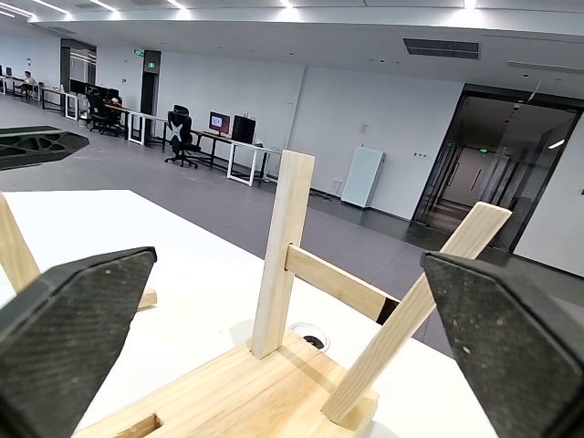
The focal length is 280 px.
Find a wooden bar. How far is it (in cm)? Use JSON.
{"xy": [295, 178], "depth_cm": 25.8}
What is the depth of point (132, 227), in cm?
56.9
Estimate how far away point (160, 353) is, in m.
0.289
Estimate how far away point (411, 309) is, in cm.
20.3
